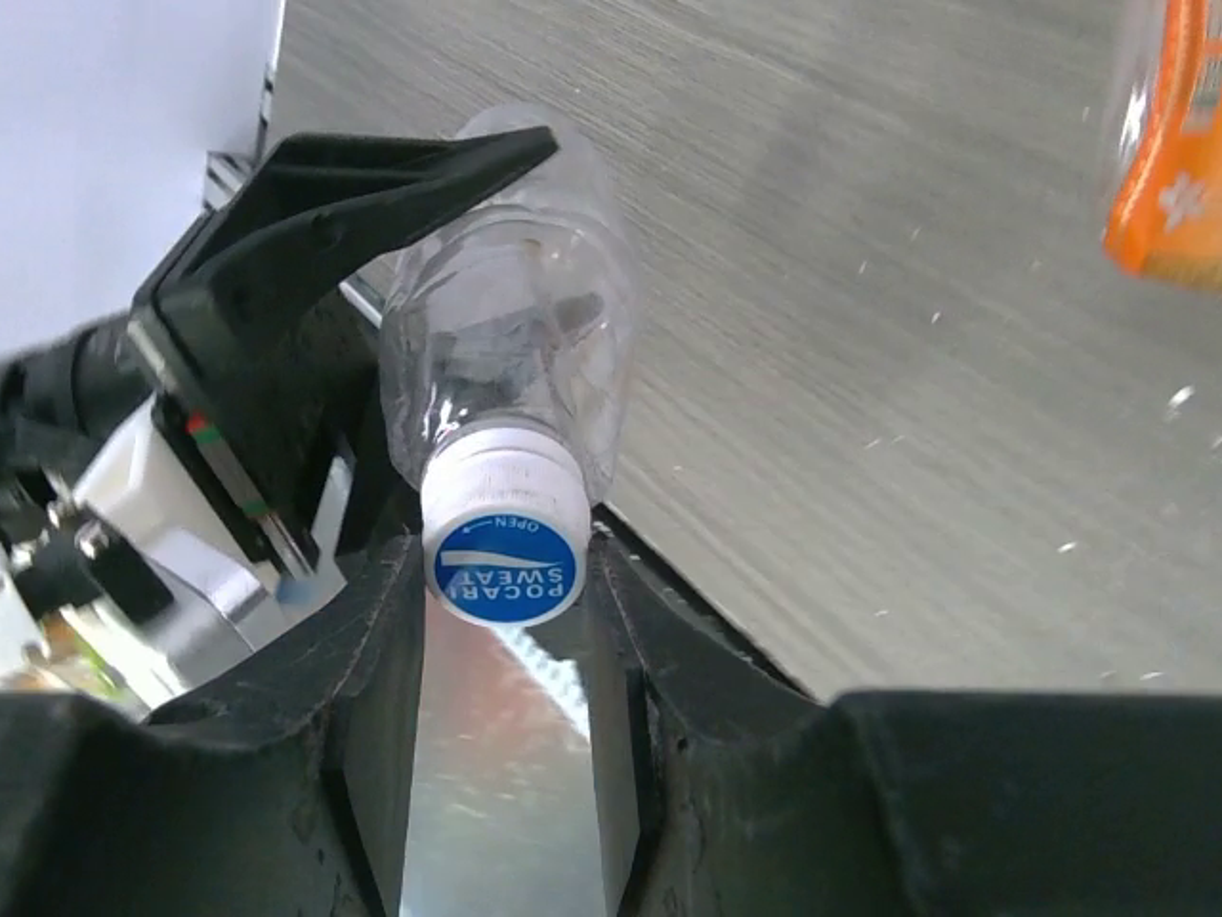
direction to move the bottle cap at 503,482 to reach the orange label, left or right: right
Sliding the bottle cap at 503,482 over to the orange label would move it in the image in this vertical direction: up.
